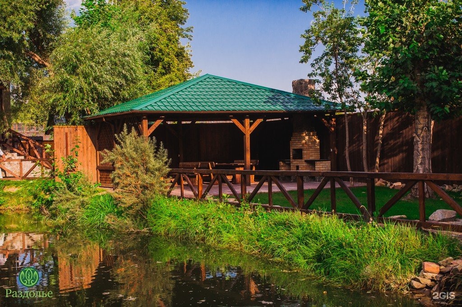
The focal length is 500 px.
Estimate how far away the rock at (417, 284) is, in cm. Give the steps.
Endpoints: (410, 282), (425, 287)
Physical span: about 21.6 cm
Span in the image = sqrt((425 - 410)^2 + (287 - 282)^2) = 16 px
Depth = focal length * physical span / span in the image = 500 * 21.6 / 16 = 675.0 cm
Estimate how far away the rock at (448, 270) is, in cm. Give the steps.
Endpoints: (439, 270), (454, 268)
Physical span: about 19.3 cm
Span in the image = sqrt((454 - 439)^2 + (270 - 268)^2) = 15 px
Depth = focal length * physical span / span in the image = 500 * 19.3 / 15 = 643.3 cm
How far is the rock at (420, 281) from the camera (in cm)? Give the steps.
Endpoints: (412, 278), (432, 282)
Physical span: about 27.5 cm
Span in the image = sqrt((432 - 412)^2 + (282 - 278)^2) = 20 px
Depth = focal length * physical span / span in the image = 500 * 27.5 / 20 = 687.5 cm
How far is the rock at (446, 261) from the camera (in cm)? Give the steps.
Endpoints: (439, 265), (453, 258)
Physical span: about 21.1 cm
Span in the image = sqrt((453 - 439)^2 + (265 - 258)^2) = 16 px
Depth = focal length * physical span / span in the image = 500 * 21.1 / 16 = 659.4 cm
